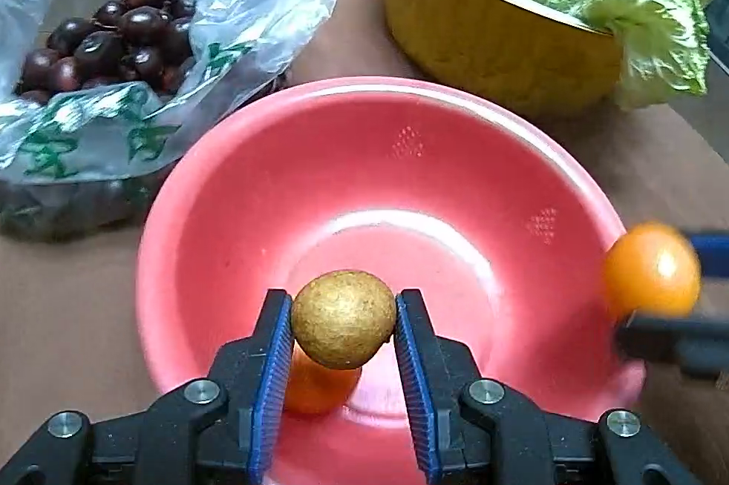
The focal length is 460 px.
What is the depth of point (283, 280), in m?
0.204
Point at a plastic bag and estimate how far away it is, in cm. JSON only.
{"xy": [82, 163], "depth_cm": 16.3}
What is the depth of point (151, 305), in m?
0.135
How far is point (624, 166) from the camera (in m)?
0.290
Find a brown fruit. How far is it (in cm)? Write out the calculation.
Location: (346, 314)
Edge pixels: (306, 353), (380, 280)
Size in the image = sqrt((380 - 306)^2 + (353 - 280)^2) = 104 px
Physical size: about 2.6 cm
Depth = focal length * physical size / size in the image = 460 * 2.6 / 104 = 11.5 cm
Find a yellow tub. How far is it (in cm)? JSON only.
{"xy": [482, 39], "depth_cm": 26.8}
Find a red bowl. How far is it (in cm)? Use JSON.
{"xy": [432, 190], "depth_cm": 23.4}
